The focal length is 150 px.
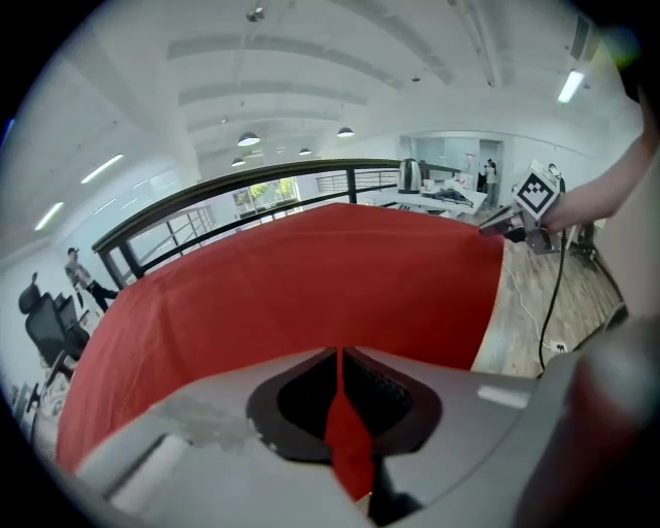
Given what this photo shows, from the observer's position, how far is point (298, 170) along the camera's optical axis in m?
0.786

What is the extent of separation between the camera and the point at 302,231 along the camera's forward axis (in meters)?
0.487

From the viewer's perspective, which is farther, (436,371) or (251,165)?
(251,165)

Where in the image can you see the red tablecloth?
(290, 290)

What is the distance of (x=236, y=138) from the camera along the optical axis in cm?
393.5

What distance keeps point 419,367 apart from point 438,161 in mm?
7056

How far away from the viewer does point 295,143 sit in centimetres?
555.3

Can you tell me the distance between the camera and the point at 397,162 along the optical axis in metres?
1.243

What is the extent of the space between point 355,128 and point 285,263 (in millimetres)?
6898

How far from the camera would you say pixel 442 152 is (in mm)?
4157

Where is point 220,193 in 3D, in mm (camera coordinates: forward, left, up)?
(601, 550, 365)

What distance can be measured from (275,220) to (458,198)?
92.5 centimetres

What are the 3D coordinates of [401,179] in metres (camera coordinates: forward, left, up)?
(0.860, -0.415, 0.566)

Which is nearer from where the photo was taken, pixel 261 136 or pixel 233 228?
pixel 233 228

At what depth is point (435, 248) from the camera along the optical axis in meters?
0.289

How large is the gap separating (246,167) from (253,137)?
3.137m

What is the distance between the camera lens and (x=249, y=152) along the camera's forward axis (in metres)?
4.783
